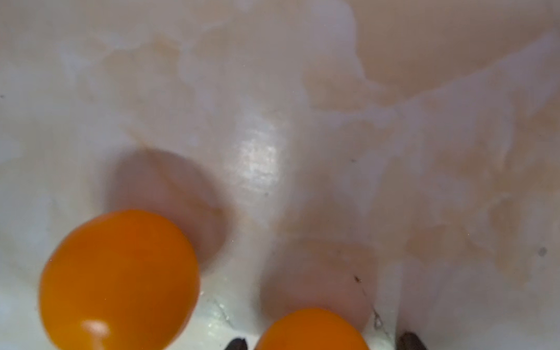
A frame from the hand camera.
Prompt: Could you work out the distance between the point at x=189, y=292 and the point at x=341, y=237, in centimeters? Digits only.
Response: 3.7

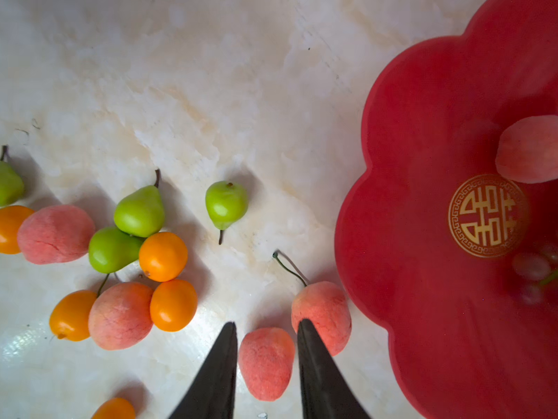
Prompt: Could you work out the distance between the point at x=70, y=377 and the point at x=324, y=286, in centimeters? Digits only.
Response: 22.0

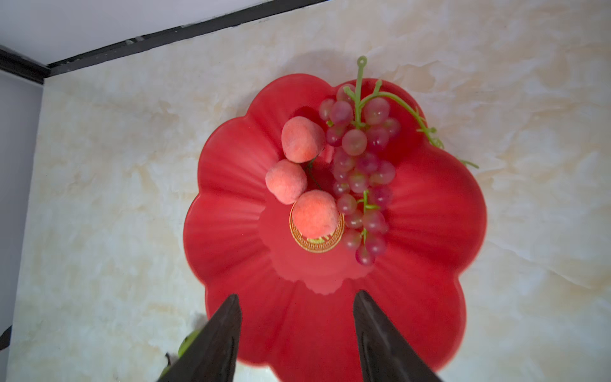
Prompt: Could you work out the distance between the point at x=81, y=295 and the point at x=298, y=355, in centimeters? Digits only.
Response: 38.0

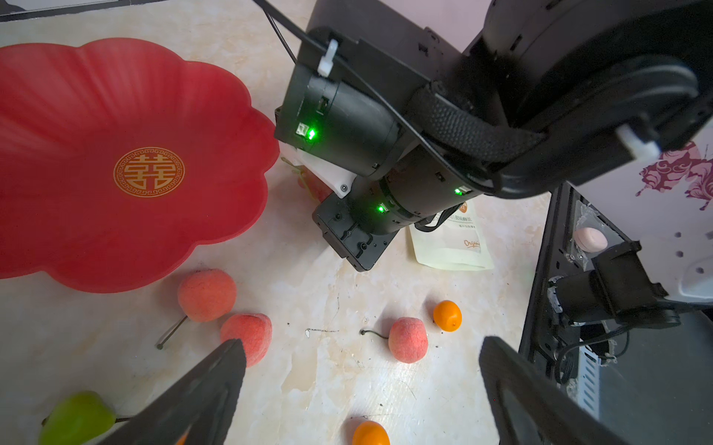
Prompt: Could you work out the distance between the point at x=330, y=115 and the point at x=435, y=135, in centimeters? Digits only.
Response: 4.8

